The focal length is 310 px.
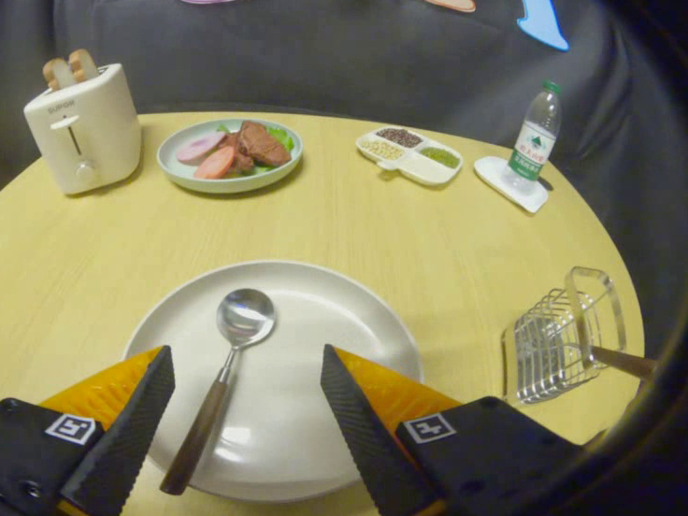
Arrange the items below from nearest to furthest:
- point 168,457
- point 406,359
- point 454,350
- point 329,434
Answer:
point 168,457
point 329,434
point 406,359
point 454,350

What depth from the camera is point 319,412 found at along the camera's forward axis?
0.650ft

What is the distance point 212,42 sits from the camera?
465mm

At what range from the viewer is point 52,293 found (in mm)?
207

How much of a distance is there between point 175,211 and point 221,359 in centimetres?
22.2

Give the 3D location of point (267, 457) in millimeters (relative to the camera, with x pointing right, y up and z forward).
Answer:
(-38, -160, 165)

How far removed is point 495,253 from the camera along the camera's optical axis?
358 mm

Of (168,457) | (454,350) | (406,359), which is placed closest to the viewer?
(168,457)

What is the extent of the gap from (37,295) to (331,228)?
34.3 centimetres

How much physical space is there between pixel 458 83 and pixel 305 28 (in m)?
0.359

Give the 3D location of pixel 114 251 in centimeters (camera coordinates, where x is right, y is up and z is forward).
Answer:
(-24.5, 0.4, 26.4)

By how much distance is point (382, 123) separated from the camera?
23.26 inches

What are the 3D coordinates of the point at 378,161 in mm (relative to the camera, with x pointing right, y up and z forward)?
(59, 167, 451)

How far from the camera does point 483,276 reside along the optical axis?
1.080 ft

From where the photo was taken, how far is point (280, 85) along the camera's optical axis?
1.882ft

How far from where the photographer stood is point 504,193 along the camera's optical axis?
1.490 feet

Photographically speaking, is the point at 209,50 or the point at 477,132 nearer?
the point at 209,50

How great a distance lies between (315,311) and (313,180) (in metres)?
0.227

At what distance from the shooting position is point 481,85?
1.793 feet

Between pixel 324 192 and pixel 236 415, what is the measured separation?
31.0 cm

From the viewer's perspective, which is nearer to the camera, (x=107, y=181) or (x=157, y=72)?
(x=107, y=181)

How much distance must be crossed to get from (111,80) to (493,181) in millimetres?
599

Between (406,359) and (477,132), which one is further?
(477,132)
